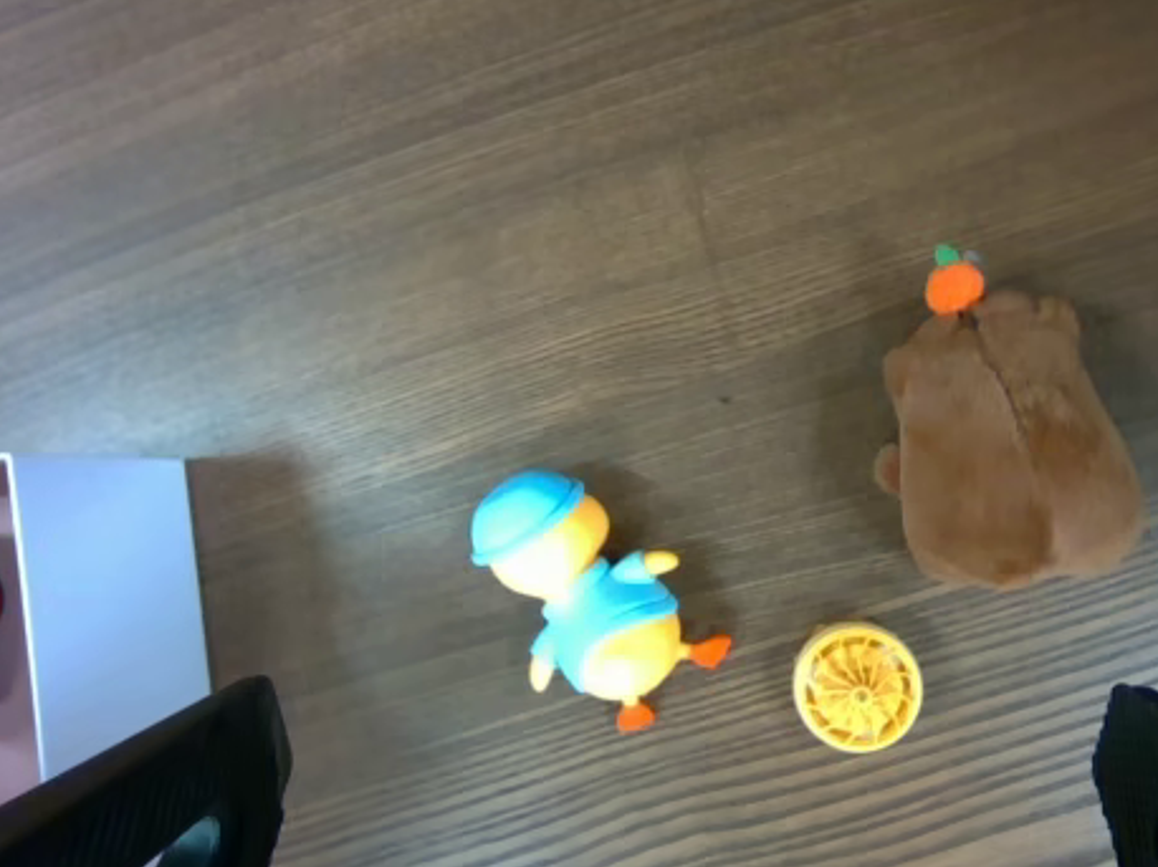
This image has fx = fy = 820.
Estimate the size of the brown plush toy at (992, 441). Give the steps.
Actual size ≈ 12.1 cm
Edges: (930, 278), (1044, 575)
Size in pixels = √((1044 − 930)² + (575 − 278)²) = 318 px
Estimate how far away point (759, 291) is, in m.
0.37
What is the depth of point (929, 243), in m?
0.36
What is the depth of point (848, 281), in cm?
36.7
